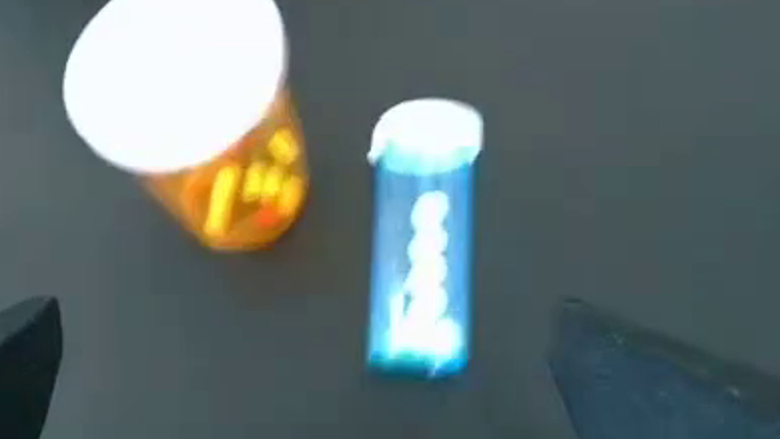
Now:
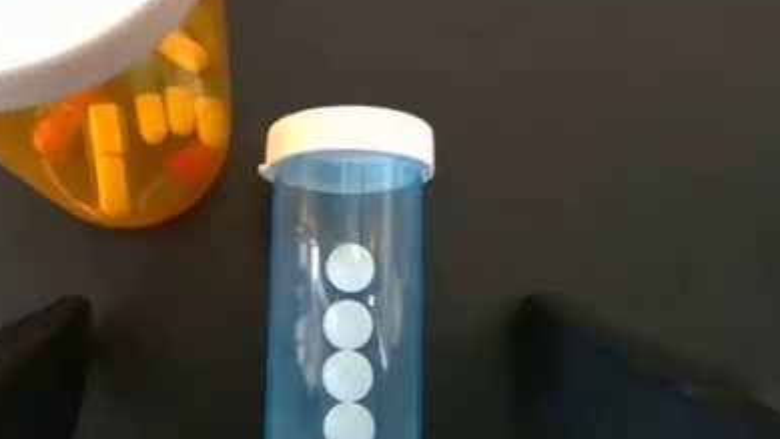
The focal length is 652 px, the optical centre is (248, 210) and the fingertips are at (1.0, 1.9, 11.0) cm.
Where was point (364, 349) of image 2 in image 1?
[444, 253]
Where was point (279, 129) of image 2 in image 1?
[383, 125]
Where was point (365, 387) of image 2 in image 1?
[442, 276]
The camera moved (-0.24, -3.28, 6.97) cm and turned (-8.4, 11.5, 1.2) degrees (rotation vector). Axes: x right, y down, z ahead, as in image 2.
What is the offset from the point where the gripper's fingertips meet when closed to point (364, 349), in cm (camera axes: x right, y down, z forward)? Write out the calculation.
Same point in image 1: (444, 253)
Lens distortion: small
Without the rotation = (444, 253) rotated by (8.4, -11.5, -1.2) degrees = (308, 154)
Shift in y = 154 − 349 = -195 px
Pixels from centre = 154 − 210 = -56 px
Depth = (focal length × move down − pixels from centre × move ahead) / shift = (652 × (-3.28) − (-56) × 6.97) / (-195) = (-2138.56 − (-390.32)) / (-195) = -1748.24 / (-195) = 9.0 cm
Right of the camera = (x − centre x) × depth / focal length = (364 − 248) × 9.0 / 652 = 1.6 cm
Down from the camera = (y − centre y) × depth / focal length = (349 − 210) × 9.0 / 652 = 1.9 cm
From the fingertips = (right, down, depth) − fingertips = (1.6, 1.9, 9.0) − (1.0, 1.9, 11.0) = (0.6, 0.0, -2.0) cm
Would the fingertips close on that exact spot? yes
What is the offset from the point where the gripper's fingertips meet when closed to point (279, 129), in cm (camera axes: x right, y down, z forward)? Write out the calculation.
Same point in image 1: (383, 125)
Lens distortion: small
Without the rotation = (383, 125) rotated by (8.4, -11.5, -1.2) degrees = (249, 26)
Shift in y = 26 − 129 = -103 px
Pixels from centre = 26 − 210 = -184 px
Depth = (focal length × move down − pixels from centre × move ahead) / shift = (652 × (-3.28) − (-184) × 6.97) / (-103) = (-2138.56 − (-1282.48)) / (-103) = -856.08 / (-103) = 8.3 cm
Right of the camera = (x − centre x) × depth / focal length = (279 − 248) × 8.3 / 652 = 0.4 cm
Down from the camera = (y − centre y) × depth / focal length = (129 − 210) × 8.3 / 652 = -1.0 cm
From the fingertips = (right, down, depth) − fingertips = (0.4, -1.0, 8.3) − (1.0, 1.9, 11.0) = (-0.6, -2.9, -2.7) cm
Would the fingertips close on that exact spot? no
